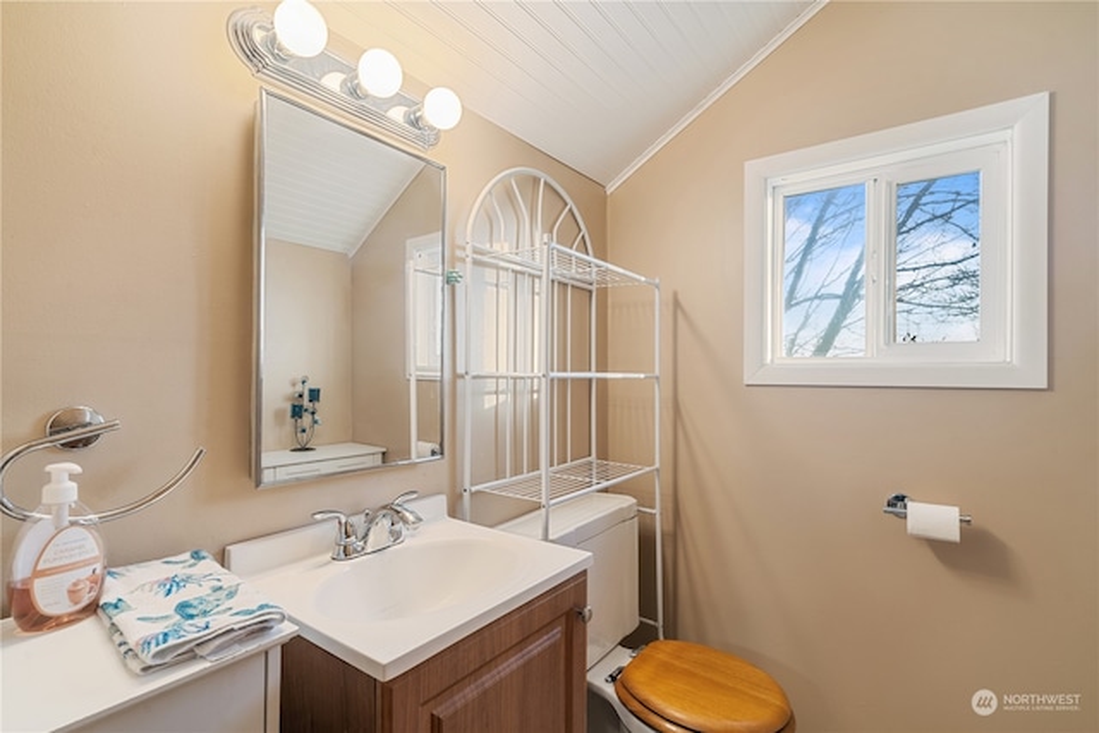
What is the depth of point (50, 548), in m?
0.69
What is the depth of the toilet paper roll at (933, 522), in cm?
138.7
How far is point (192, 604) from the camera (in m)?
0.67
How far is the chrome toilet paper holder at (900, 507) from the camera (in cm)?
148.1
